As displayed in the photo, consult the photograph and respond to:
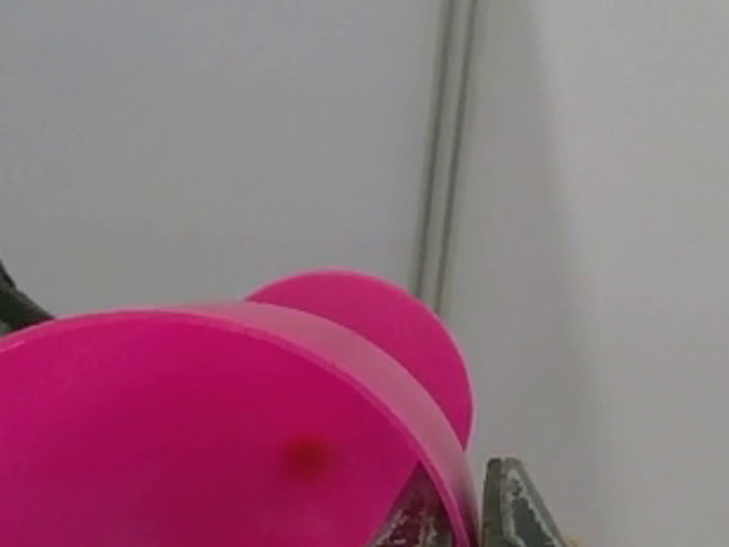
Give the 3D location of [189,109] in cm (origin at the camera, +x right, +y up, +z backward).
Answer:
(-13.4, 12.8, -84.0)

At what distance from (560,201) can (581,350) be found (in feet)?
0.44

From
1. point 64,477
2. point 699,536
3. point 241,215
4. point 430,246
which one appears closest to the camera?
point 64,477

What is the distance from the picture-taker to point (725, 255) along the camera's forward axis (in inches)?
30.07

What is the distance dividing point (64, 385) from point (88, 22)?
67.8 cm

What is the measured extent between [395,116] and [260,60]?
0.15m

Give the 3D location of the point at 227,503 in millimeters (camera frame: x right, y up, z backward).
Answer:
(-21, -37, -164)

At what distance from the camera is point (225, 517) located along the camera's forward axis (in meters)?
0.17

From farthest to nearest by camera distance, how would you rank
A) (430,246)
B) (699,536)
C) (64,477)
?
(430,246), (699,536), (64,477)

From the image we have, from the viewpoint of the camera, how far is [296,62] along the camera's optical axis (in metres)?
0.89

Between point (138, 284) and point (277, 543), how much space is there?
695mm

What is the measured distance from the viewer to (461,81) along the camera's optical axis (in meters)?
0.97

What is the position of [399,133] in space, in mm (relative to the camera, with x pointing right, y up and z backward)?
(36, 130, -968)

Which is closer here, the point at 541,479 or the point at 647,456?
the point at 647,456

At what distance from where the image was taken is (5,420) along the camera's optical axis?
147mm

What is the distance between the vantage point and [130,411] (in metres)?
0.15

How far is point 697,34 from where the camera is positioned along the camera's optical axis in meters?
0.78

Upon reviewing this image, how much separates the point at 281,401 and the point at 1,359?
3.9 cm

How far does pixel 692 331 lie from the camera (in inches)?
31.04

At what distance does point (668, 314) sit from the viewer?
808 millimetres

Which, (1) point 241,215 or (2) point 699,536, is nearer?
(2) point 699,536

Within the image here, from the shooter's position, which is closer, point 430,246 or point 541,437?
point 541,437

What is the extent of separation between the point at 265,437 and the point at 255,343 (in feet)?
0.06
